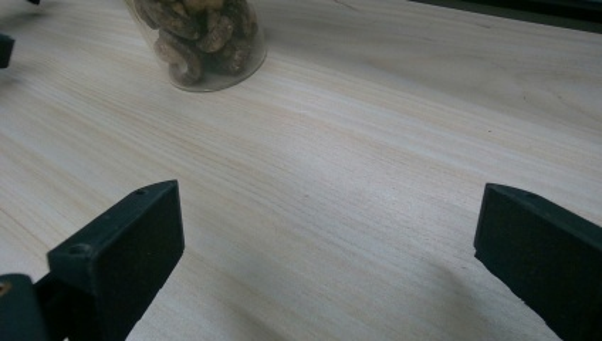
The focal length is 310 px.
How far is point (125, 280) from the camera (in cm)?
6.1
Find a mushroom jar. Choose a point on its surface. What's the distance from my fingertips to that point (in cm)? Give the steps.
Where the fingertips would meet: at (324, 188), depth ≈ 11.2 cm
Mushroom jar: at (203, 34), depth ≈ 15.3 cm
Ahead = object depth - fingertip depth = 15.3 - 11.2 = 4.1 cm
Right of the fingertips ≈ -5.7 cm
Down from the fingertips ≈ -7.4 cm
Total distance = sqrt(ahead^2 + right^2 + down^2) = sqrt(4.1^2 + (-5.7)^2 + (-7.4)^2) = 10.2 cm
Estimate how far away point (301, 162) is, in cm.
13.9
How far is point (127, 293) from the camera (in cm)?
6.1
